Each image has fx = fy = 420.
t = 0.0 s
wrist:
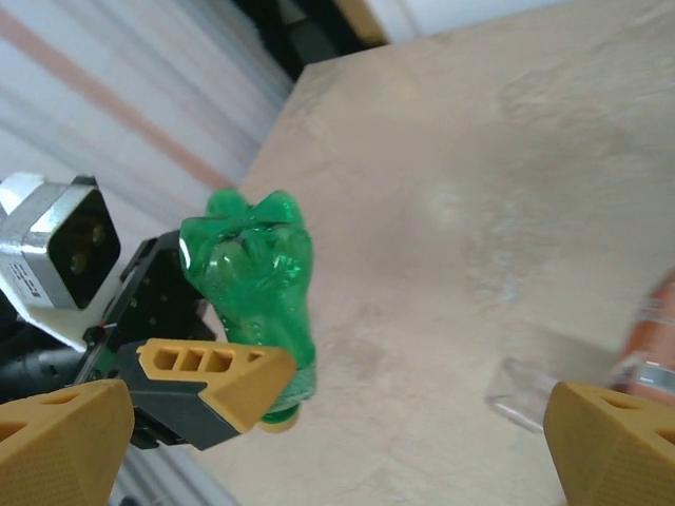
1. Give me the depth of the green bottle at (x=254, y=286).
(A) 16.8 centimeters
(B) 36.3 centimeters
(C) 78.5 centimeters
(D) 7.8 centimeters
A
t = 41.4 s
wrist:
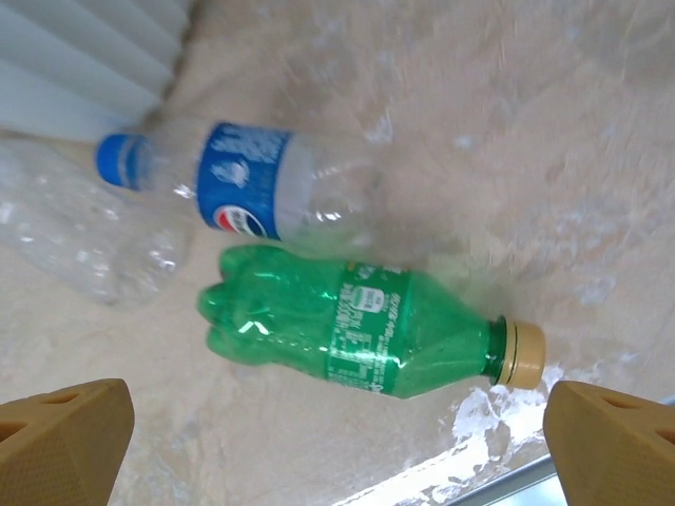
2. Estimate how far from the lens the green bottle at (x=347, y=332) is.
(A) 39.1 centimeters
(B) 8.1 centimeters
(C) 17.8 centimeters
C
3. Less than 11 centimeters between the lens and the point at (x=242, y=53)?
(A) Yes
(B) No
B
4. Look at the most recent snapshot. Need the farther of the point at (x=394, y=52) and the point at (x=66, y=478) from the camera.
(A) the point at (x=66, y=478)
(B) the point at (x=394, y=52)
B
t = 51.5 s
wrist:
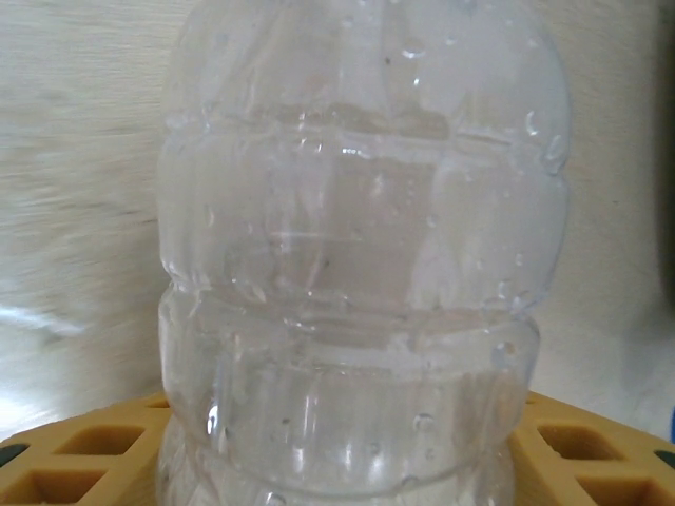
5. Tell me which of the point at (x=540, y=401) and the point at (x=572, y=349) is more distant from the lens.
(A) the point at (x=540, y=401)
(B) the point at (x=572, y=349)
B
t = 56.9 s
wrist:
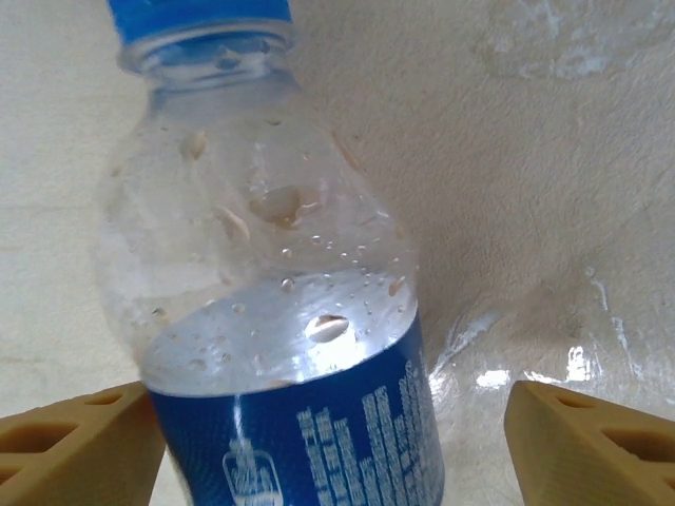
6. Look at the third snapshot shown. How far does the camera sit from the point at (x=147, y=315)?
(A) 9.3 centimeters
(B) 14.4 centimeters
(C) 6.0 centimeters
A
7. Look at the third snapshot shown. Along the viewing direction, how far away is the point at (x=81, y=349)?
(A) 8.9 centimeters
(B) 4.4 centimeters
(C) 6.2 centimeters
A
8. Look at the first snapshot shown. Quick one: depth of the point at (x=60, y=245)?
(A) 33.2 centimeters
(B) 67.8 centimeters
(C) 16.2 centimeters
C
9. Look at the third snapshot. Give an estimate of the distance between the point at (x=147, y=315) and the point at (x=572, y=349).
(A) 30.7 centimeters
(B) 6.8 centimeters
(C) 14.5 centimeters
C
